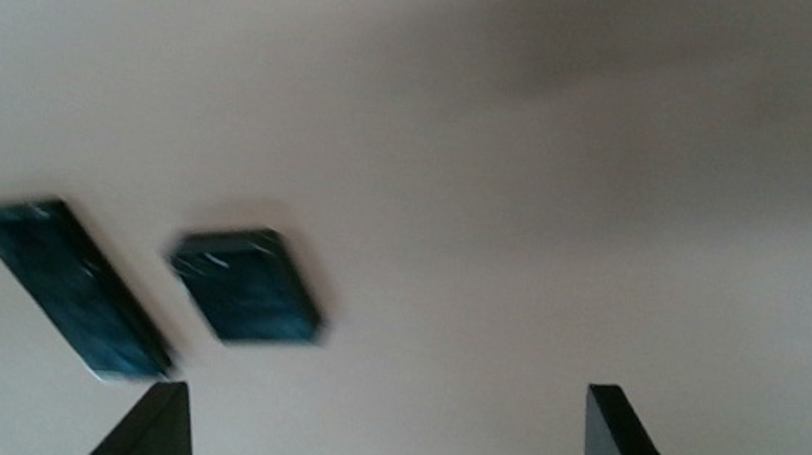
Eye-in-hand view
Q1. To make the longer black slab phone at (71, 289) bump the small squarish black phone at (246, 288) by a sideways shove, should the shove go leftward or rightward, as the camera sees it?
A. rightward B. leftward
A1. A.

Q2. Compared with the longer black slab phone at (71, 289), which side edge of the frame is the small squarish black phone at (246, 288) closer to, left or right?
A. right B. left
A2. A.

